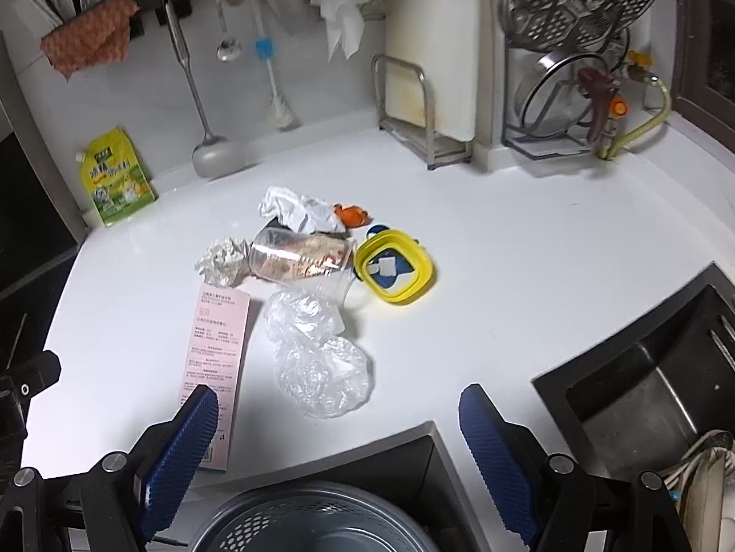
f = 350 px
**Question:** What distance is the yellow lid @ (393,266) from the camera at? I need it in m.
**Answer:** Maybe 0.369m.

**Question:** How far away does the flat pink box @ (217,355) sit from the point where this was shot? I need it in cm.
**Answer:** Maybe 32.6cm.

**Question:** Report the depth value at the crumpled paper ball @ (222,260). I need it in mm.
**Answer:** Looks like 376mm.

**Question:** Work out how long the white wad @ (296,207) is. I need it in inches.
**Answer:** Looks like 4.3in.

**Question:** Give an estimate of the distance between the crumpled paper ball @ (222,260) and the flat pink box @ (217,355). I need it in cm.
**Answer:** approx 11.1cm

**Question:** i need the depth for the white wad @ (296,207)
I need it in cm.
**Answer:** Maybe 41.4cm.

